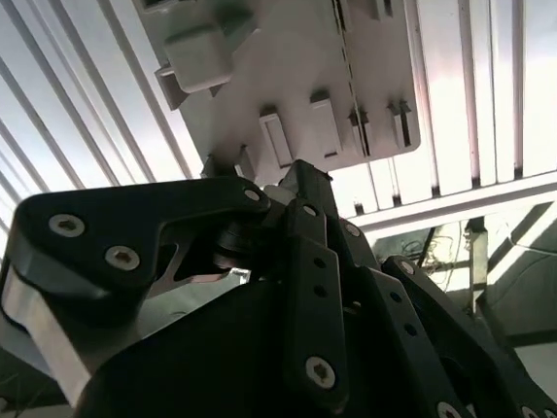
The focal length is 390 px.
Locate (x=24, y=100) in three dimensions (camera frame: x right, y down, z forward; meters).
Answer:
(-0.241, -0.103, 0.362)

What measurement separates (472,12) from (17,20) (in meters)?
0.378

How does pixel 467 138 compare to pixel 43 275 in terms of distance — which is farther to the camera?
pixel 467 138

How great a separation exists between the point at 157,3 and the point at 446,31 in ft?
0.747

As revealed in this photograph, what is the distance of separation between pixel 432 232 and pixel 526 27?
1123 mm

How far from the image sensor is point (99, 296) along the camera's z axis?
0.228 feet

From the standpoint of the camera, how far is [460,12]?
0.302 metres

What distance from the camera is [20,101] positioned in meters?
0.363

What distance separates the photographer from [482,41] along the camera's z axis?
1.026 feet

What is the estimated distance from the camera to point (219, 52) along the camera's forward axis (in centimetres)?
19.4

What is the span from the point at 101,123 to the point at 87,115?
0.014m

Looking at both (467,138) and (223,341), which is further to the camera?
(467,138)

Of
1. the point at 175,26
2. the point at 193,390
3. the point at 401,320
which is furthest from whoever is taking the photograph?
the point at 175,26

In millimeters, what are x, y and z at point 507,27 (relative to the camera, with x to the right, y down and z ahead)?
(187, -147, 306)

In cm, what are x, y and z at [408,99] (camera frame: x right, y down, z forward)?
(11.5, -9.6, 33.6)

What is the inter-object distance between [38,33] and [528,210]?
1495mm

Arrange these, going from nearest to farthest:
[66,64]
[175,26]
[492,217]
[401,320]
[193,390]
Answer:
[193,390] → [401,320] → [175,26] → [66,64] → [492,217]

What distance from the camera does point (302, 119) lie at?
1.147 feet

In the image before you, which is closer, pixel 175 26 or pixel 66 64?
pixel 175 26

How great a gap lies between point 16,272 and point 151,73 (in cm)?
30.6

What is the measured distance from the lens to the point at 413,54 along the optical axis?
12.66 inches

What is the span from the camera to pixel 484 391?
0.091 meters

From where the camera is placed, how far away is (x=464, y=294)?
1.561 m
